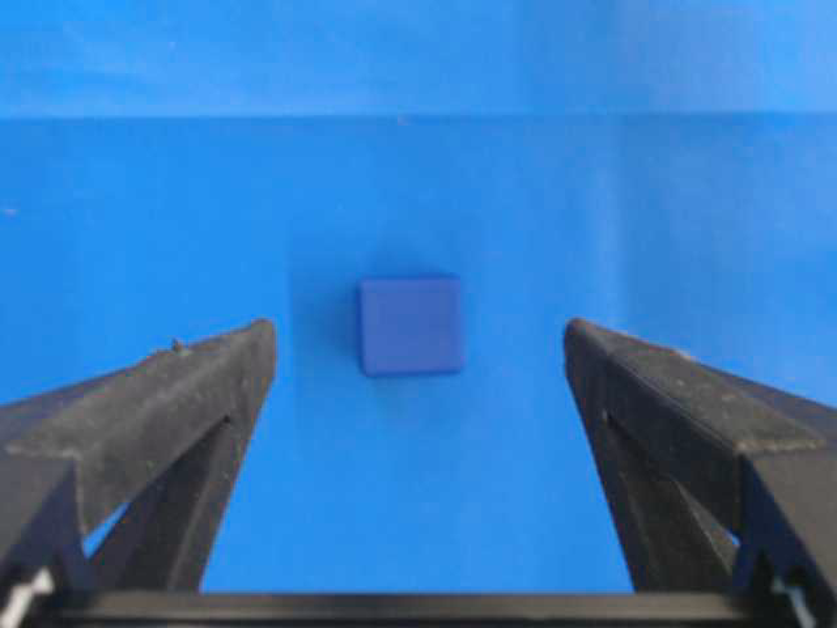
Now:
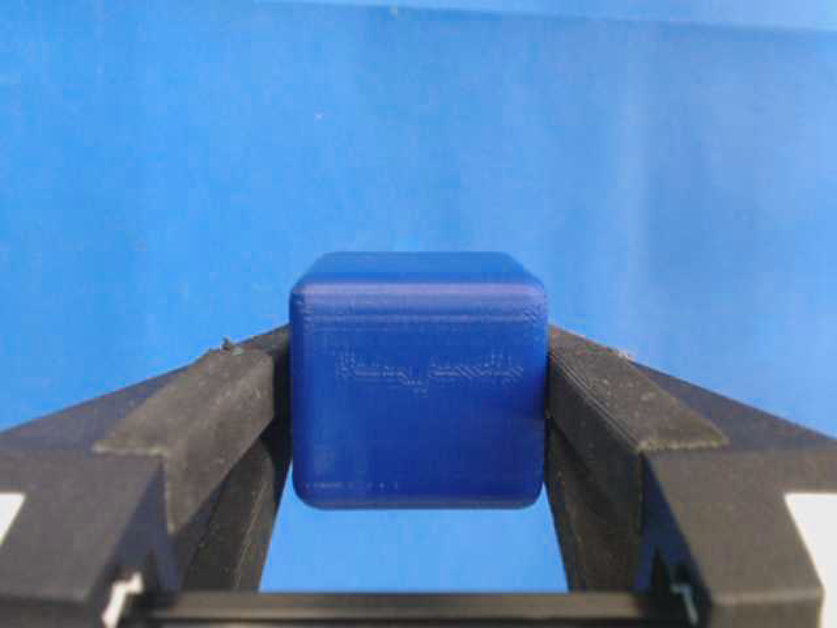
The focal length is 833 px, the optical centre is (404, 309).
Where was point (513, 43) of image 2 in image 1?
[500, 140]
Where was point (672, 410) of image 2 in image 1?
on the gripper
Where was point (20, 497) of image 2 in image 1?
moved
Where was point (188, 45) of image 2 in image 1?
[228, 158]
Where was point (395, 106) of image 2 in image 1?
[404, 199]
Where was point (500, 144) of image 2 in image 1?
[494, 225]
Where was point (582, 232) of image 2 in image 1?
[569, 295]
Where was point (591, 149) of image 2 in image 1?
[573, 225]
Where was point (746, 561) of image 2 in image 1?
on the gripper
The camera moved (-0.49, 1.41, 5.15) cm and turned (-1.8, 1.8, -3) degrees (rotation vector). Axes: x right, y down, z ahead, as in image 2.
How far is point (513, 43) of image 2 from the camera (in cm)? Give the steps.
In image 1: (500, 140)
Lens distortion: small
With the camera's turn undone = (500, 140) rotated by (1.8, -1.8, 3) degrees = (484, 118)
Disparity in y = 118 − 43 = 75 px
Pixels from centre = 118 − 309 = -191 px
Depth = (focal length × move down − pixels from centre × move ahead) ÷ disparity = (833 × 1.41 − (-191) × 5.15) ÷ 75 = (1174.53 − (-983.65)) ÷ 75 = 2158.18 ÷ 75 = 28.8 cm
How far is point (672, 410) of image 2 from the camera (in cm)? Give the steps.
In image 1: it moves with the camera, so can't triangulate
Depth by eye ≈ 10.4 cm
